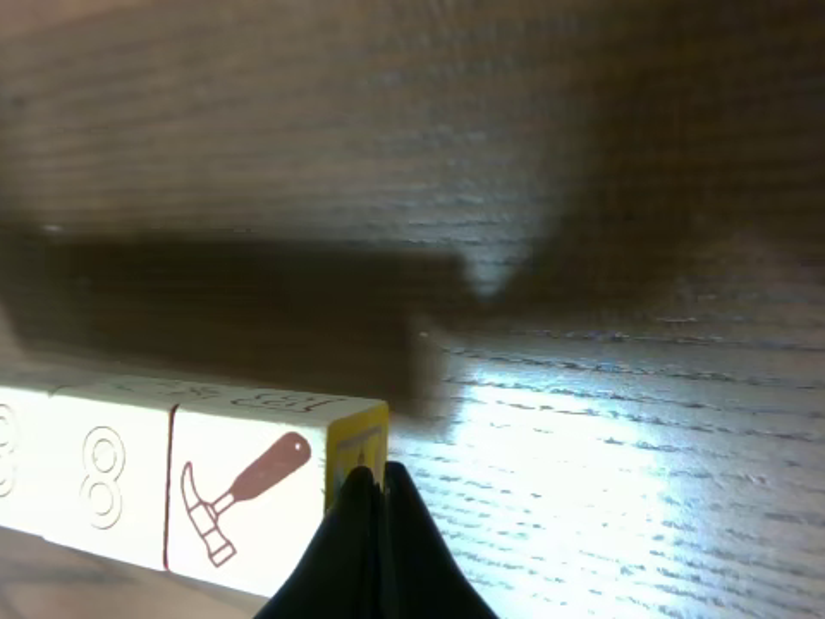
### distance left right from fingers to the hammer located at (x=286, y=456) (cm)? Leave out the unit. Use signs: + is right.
-1.2

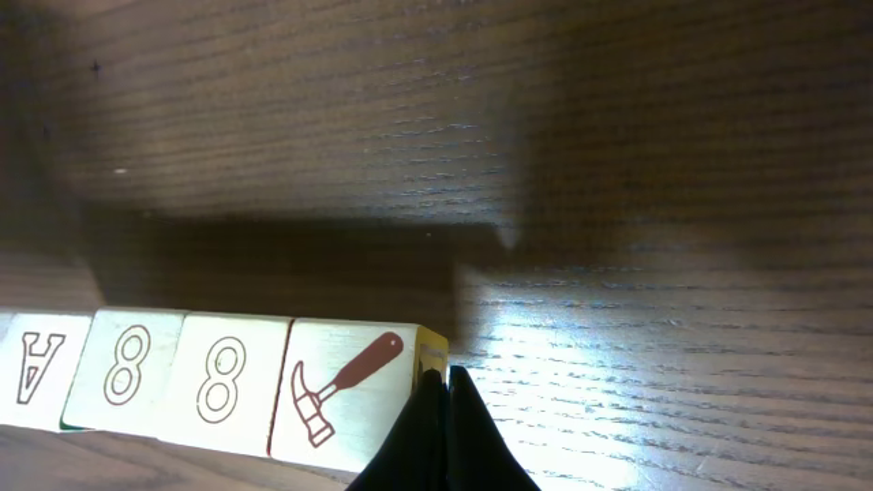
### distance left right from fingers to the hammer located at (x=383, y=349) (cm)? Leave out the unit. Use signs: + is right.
-1.0

